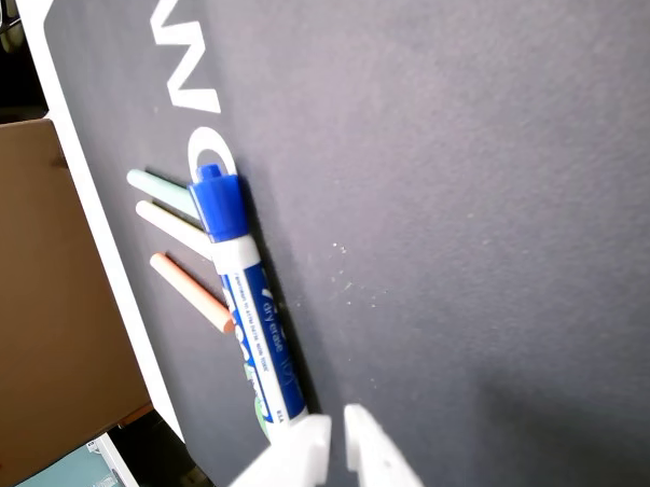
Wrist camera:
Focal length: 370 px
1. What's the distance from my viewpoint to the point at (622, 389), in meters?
around 0.070 m
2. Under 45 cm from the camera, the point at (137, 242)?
yes
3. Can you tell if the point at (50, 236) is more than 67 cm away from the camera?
no
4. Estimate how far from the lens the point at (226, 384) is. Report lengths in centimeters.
around 22.5 cm
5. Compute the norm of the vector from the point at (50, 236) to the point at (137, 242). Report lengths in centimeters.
around 24.1 cm
